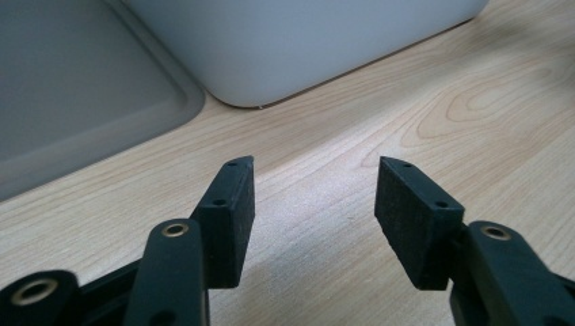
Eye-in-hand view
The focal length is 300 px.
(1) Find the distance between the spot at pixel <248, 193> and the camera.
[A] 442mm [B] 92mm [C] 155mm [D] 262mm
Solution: B
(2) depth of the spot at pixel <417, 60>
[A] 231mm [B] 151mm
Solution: A
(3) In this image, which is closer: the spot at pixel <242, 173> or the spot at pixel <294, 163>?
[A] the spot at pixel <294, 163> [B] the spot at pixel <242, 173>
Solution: B
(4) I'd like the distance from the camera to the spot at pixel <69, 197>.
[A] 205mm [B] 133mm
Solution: B
